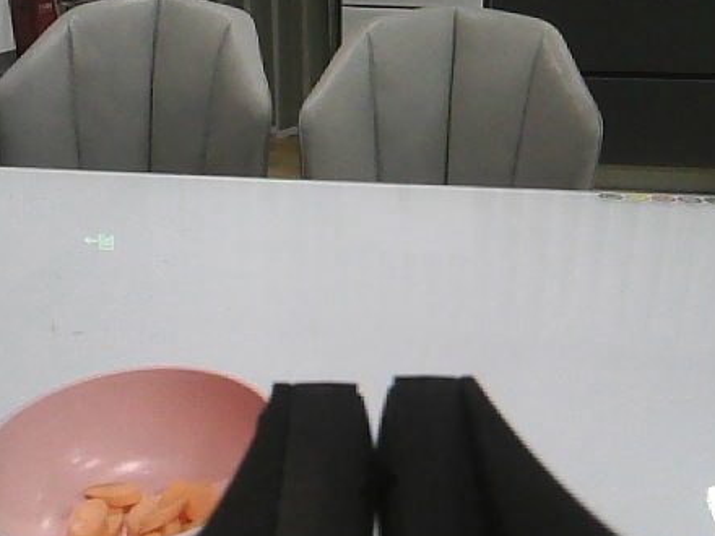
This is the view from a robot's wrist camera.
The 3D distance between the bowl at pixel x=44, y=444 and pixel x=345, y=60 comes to 99.7 cm.
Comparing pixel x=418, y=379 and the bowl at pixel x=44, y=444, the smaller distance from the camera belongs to pixel x=418, y=379.
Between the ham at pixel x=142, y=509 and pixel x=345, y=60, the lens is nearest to the ham at pixel x=142, y=509.
